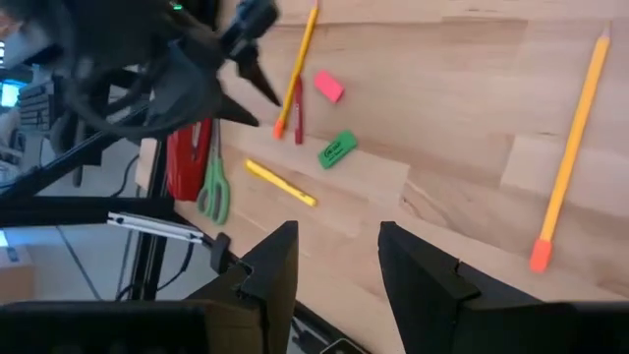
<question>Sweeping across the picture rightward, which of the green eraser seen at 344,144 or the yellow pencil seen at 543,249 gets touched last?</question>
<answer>the yellow pencil</answer>
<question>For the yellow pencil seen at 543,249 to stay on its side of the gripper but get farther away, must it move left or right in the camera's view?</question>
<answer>right</answer>
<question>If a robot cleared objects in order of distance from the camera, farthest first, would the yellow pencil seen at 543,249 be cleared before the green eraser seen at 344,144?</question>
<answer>no</answer>
